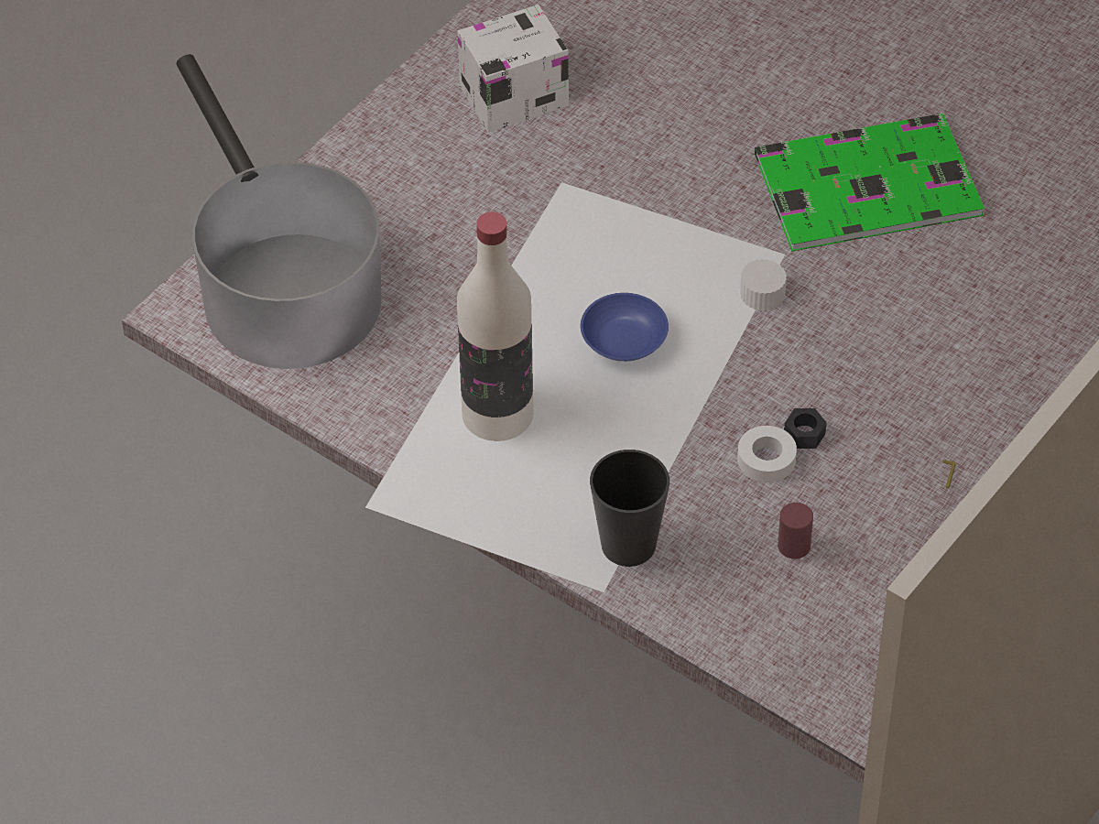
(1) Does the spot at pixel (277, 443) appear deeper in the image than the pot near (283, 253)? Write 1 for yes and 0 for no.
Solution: 1
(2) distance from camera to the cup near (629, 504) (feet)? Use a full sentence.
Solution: The camera is separated from the cup near (629, 504) by 11.2 feet.
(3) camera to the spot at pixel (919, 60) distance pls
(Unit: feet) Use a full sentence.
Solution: In camera coordinates, the spot at pixel (919, 60) has a depth of 12.6 feet.
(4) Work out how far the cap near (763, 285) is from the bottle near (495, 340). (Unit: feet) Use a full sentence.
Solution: The straight-line distance between the cap near (763, 285) and the bottle near (495, 340) is 1.2 feet.
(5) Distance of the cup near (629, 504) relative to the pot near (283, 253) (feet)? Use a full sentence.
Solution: The distance separating the pot near (283, 253) and the cup near (629, 504) is roughly 1.7 feet.
